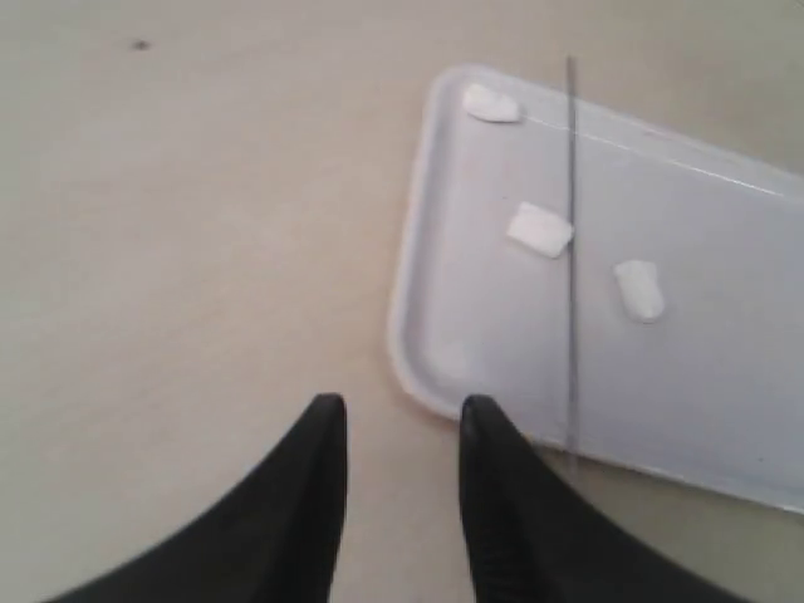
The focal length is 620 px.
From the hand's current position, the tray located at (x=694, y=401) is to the right.
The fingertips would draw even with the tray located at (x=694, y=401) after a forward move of 0.143 m.
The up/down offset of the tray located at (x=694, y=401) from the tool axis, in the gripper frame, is 0.081 m down.
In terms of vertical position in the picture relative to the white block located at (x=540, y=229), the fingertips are further down.
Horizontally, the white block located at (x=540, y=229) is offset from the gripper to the right.
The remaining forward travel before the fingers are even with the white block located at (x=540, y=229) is 0.189 m.
